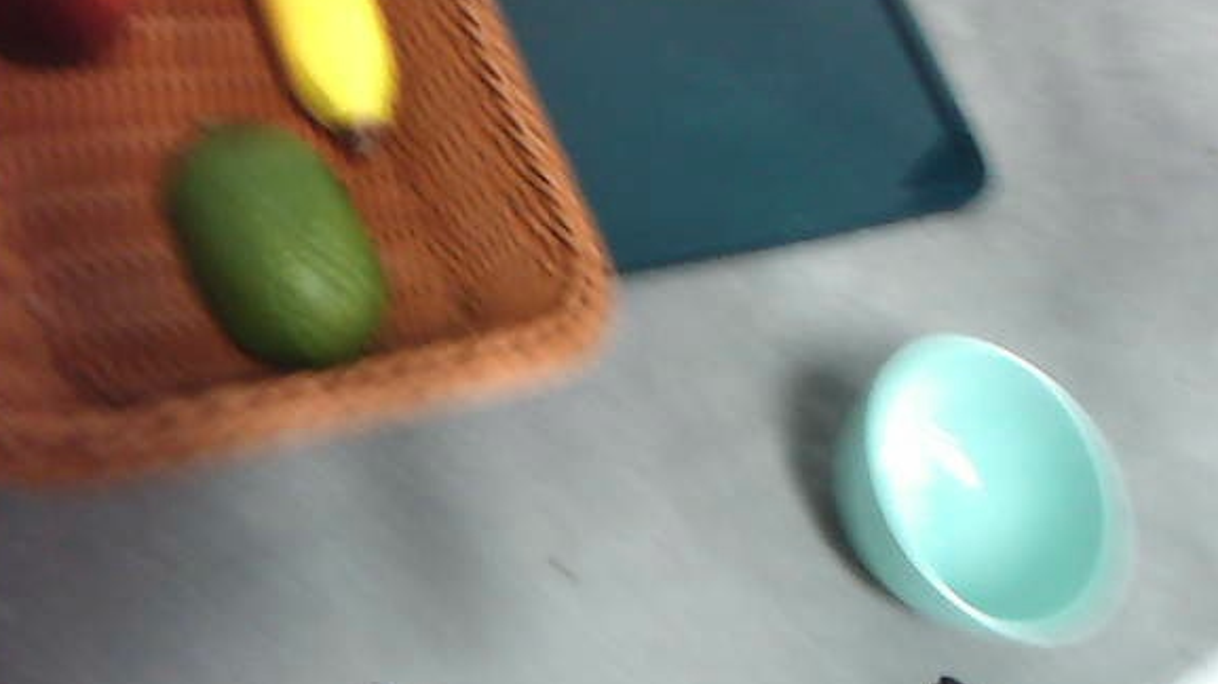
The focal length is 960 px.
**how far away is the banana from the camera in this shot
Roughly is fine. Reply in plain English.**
About 0.33 metres from the camera.

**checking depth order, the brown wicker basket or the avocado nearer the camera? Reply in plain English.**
The avocado, by the look of it.

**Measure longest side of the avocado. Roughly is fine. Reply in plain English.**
Maybe 0.08 metres.

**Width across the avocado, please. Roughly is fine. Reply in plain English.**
0.05 metres wide.

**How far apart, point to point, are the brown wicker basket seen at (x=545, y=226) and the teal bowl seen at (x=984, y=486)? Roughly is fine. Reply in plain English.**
Roughly 0.23 metres.

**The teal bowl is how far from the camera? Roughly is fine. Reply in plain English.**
Somewhere near 0.44 metres.

